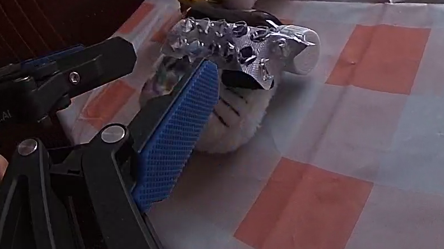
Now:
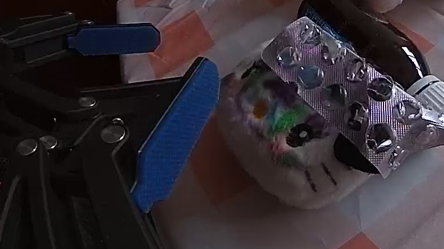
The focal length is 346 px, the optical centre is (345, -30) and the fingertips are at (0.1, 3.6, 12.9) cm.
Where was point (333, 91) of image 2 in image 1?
[211, 48]
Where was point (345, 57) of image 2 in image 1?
[213, 26]
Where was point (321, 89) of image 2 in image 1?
[204, 52]
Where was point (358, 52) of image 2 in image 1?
[223, 22]
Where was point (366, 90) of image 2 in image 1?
[231, 36]
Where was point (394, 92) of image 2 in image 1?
[249, 29]
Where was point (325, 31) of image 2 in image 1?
[199, 21]
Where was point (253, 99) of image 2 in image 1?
[163, 82]
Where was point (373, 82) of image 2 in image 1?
[234, 30]
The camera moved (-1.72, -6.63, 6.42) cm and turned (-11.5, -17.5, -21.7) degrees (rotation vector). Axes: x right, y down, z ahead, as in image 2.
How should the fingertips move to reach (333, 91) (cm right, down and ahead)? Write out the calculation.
Same point in image 1: (211, 48)
Lens distortion: large, but it has little effect on this depth
With the camera's turn undone = (211, 48) rotated by (11.5, 17.5, 21.7) degrees = (317, -56)
Parallax in y = -56 − 91 = -147 px
Pixels from centre = -56 − (-30) = -26 px
Depth = (focal length × move down − pixels from centre × move ahead) / parallax = (346 × (-6.63) − (-26) × 6.42) / (-147) = (-2293.98 − (-166.92)) / (-147) = -2127.06 / (-147) = 14.5 cm
Right of the camera ≈ -0.5 cm
Down from the camera ≈ 5.3 cm
Offset = (right, down, depth) − fingertips = (-0.5, 5.3, 14.5) − (0.1, 3.6, 12.9) = (-0.6, 1.7, 1.6) cm
Between the fingers? no
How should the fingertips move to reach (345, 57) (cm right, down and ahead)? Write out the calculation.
Same point in image 1: (213, 26)
Lens distortion: small
With the camera's turn undone = (213, 26) rotated by (11.5, 17.5, 21.7) degrees = (325, -74)
Parallax in y = -74 − 57 = -131 px
Pixels from centre = -74 − (-30) = -44 px
Depth = (focal length × move down − pixels from centre × move ahead) / parallax = (346 × (-6.63) − (-44) × 6.42) / (-131) = (-2293.98 − (-282.48)) / (-131) = -2011.5 / (-131) = 15.4 cm
Right of the camera ≈ 0.0 cm
Down from the camera ≈ 4.0 cm
Offset = (right, down, depth) − fingertips = (0.0, 4.0, 15.4) − (0.1, 3.6, 12.9) = (-0.1, 0.4, 2.5) cm
Between the fingers? no
